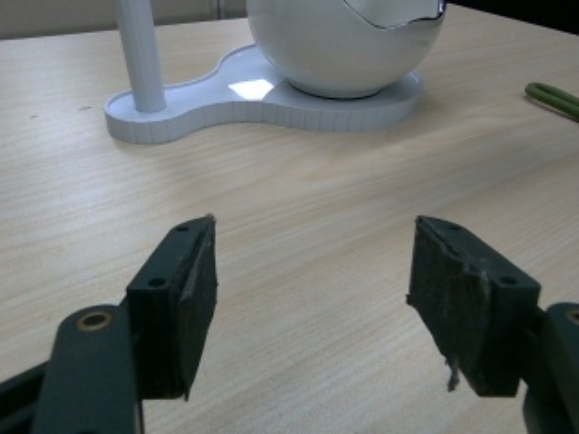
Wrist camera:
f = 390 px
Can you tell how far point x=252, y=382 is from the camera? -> 130 mm.
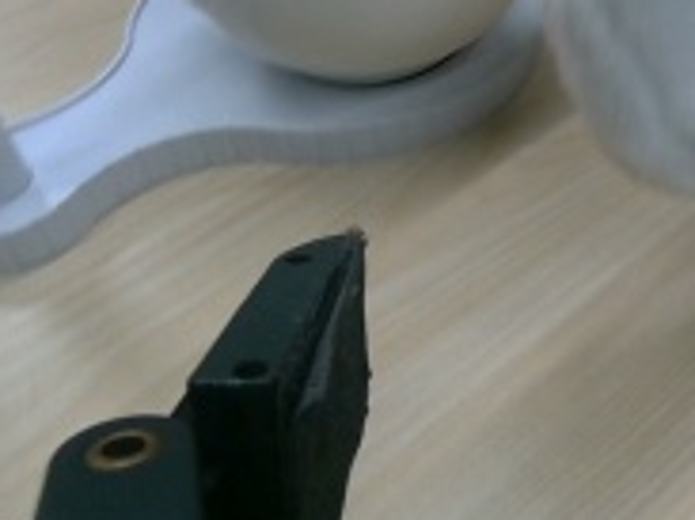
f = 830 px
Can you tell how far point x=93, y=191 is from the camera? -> 287 mm.
